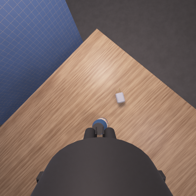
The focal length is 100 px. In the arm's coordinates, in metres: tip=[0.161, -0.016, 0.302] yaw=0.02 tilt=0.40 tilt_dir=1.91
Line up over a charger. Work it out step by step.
Charger: at (119, 97)
Going straight down, the gripper lands at: (108, 118)
Error right in the picture ≈ 0.043 m
Error up in the picture ≈ 0.070 m
Picture right, in the arm's axes = (cos(yaw), sin(yaw)) = (cos(0.02), sin(0.02)) = (1.000, 0.020)
Picture up, in the arm's axes = (-sin(yaw), cos(yaw)) = (-0.020, 1.000)
Move = error right × picture right + error up × picture up = 0.043 × (1.000, 0.020) + 0.070 × (-0.020, 1.000) = (0.042, 0.071) m
Goal = tip + move = (0.161, -0.016) + (0.042, 0.071) = (0.203, 0.055) m
Distance to move = √(0.042² + 0.071²) = 0.082 m
Lined up to begin with (within 0.02 m)? 0.082 ≥ 0.02, so no
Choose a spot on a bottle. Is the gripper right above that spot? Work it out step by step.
Bottle: at (100, 125)
Going straight down, the gripper lands at: (108, 118)
Error right in the picture ≈ -0.015 m
Error up in the picture ≈ -0.012 m
Picture right, in the arm's axes = (cos(yaw), sin(yaw)) = (cos(0.02), sin(0.02)) = (1.000, 0.020)
Picture up, in the arm's axes = (-sin(yaw), cos(yaw)) = (-0.020, 1.000)
Move = error right × picture right + error up × picture up = -0.015 × (1.000, 0.020) + (-0.012) × (-0.020, 1.000) = (-0.015, -0.012) m
Goal = tip + move = (0.161, -0.016) + (-0.015, -0.012) = (0.146, -0.028) m
Distance to move = √((-0.015)² + (-0.012)²) = 0.019 m
Lined up (within 0.02 m)? 0.019 < 0.02, so yes
